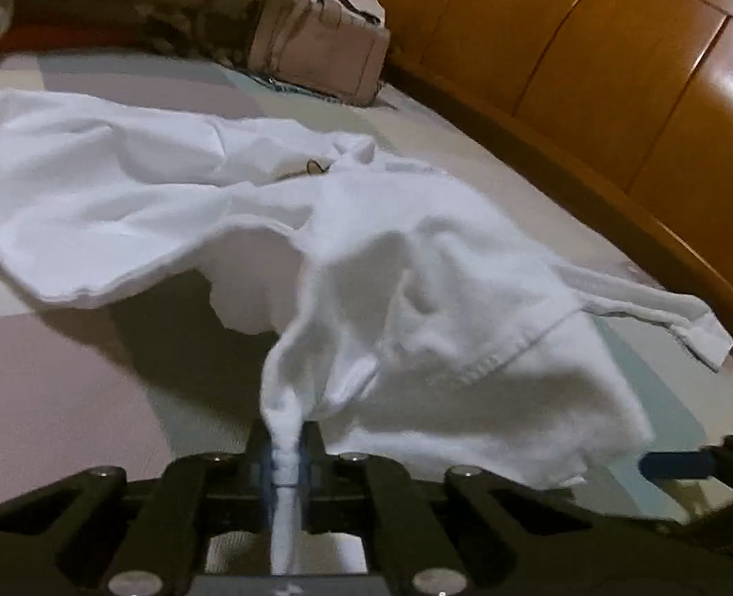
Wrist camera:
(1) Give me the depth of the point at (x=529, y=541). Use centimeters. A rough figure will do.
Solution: 7 cm.
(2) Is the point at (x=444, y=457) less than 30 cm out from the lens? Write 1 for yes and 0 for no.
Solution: 1
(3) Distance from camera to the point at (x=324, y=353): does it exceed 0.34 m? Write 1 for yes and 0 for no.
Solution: 0
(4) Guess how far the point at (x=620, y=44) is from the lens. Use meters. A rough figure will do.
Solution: 0.73 m.
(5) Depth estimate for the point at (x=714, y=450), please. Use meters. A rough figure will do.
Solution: 0.27 m.
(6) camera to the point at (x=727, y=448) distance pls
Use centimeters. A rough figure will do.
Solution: 27 cm.
